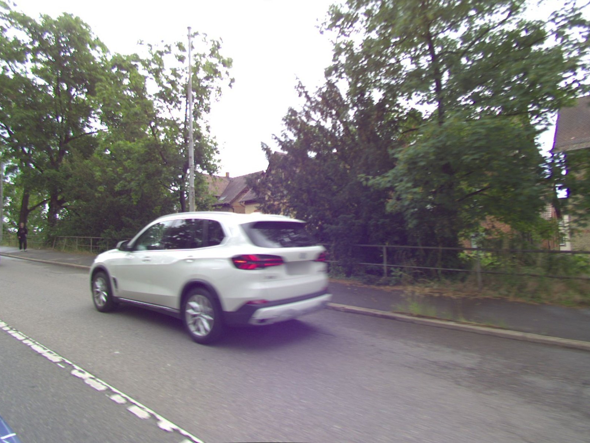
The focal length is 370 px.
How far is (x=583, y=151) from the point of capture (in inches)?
323

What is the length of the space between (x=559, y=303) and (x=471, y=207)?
106 inches

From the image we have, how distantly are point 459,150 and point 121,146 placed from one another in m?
14.1

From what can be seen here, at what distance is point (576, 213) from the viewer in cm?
711

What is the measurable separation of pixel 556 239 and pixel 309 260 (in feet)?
30.4

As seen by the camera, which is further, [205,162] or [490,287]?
[205,162]

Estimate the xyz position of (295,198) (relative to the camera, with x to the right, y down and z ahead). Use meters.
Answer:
(-0.01, -0.68, 11.14)

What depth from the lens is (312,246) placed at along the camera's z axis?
398 centimetres

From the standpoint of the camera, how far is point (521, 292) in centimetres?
741

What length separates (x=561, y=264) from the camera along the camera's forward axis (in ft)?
27.0

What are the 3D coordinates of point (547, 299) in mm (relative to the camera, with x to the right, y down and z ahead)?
(4564, 1372, 7019)

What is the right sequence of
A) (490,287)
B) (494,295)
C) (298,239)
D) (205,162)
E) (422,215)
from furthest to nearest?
1. (205,162)
2. (422,215)
3. (490,287)
4. (494,295)
5. (298,239)

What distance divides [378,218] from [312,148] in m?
3.46

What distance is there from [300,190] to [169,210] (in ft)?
39.7

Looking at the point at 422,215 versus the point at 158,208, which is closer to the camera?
the point at 422,215

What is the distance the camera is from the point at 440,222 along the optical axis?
27.7 feet

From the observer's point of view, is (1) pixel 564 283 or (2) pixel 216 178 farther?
(2) pixel 216 178

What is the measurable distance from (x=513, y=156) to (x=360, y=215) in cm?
427

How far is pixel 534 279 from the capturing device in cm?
732

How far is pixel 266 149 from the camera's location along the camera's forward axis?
12.5 metres

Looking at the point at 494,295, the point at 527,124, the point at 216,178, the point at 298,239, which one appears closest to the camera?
the point at 298,239

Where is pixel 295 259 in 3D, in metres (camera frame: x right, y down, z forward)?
(0.00, 0.39, 3.95)

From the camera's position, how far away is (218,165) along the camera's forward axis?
1937cm
